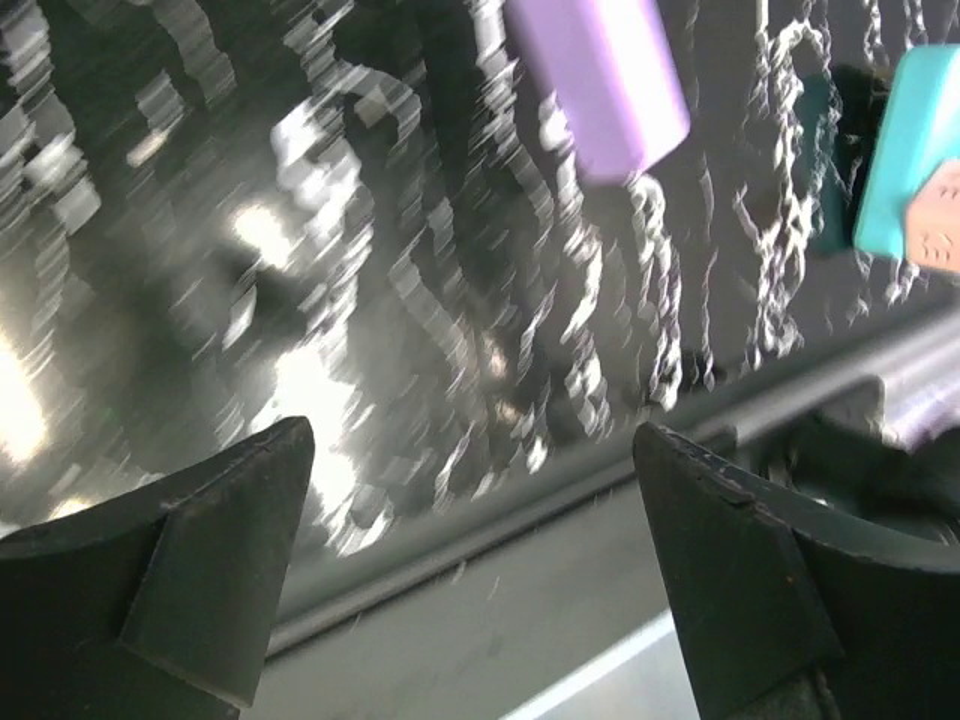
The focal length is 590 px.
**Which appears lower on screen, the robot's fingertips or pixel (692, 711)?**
pixel (692, 711)

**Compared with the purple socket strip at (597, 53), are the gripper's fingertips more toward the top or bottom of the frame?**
bottom

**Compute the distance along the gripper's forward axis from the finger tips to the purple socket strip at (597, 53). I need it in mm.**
195

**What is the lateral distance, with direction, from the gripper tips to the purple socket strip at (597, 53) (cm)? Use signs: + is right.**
5

